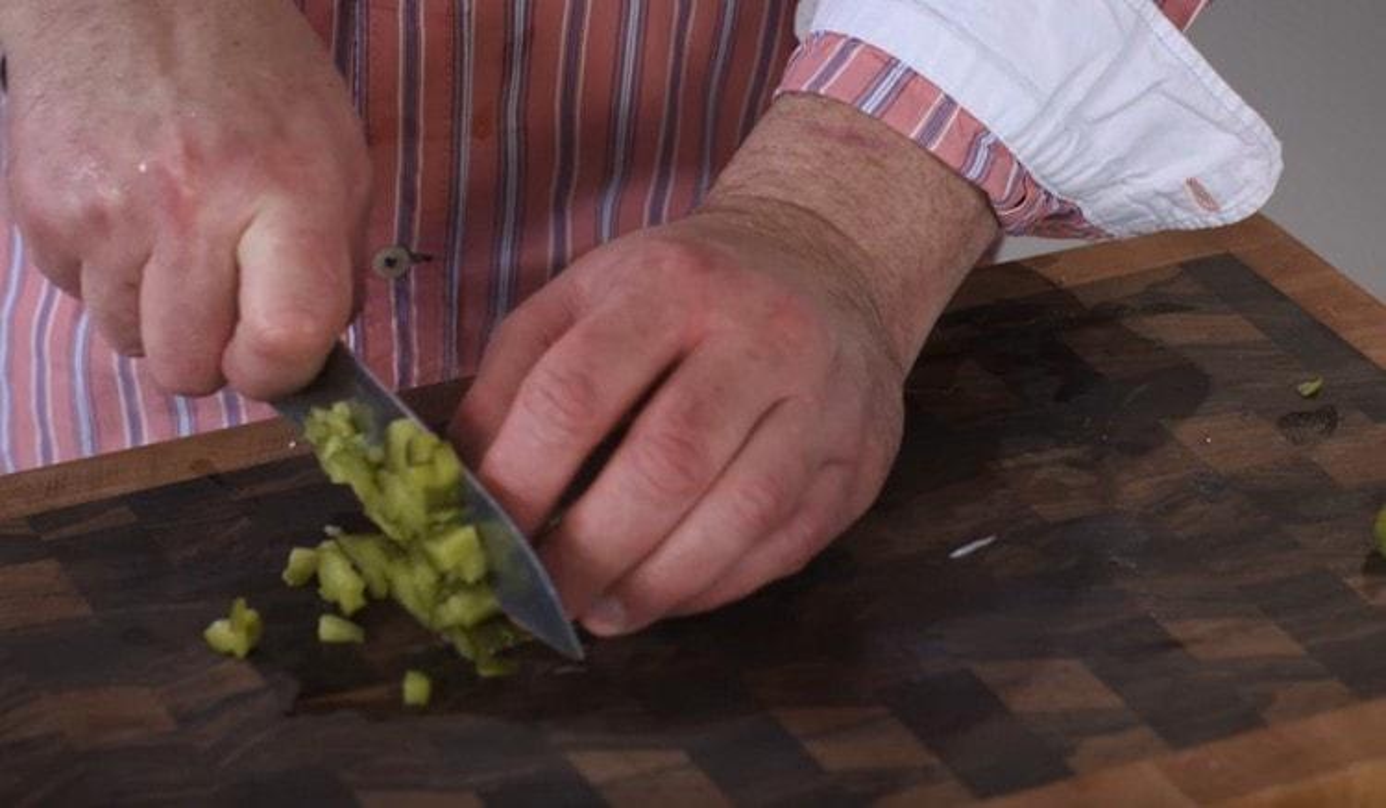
Which of the point at column 579, row 128 and the pile of chopped pickles at pixel column 396, row 553 is the camera farther from?
The point at column 579, row 128, by depth.
Length of the straight line joining the point at column 193, row 85 and the pile of chopped pickles at pixel column 396, row 553? Give it in metres. A rough figure will do.
My estimate is 0.2 m.
What is the depth value of the knife? Give it in metres. A rough figure will do.
It's about 1.4 m away.
